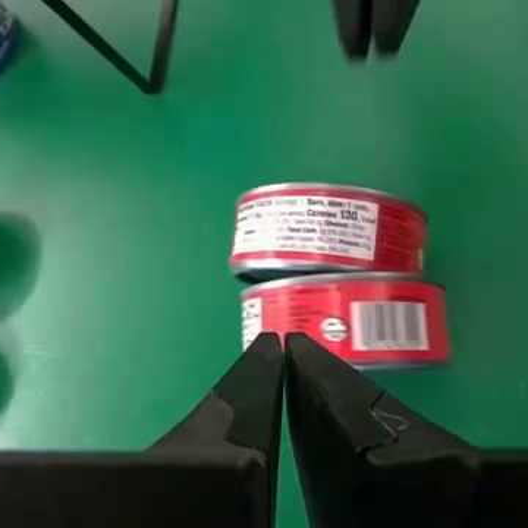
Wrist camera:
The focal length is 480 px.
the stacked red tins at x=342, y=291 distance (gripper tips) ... 6 cm.
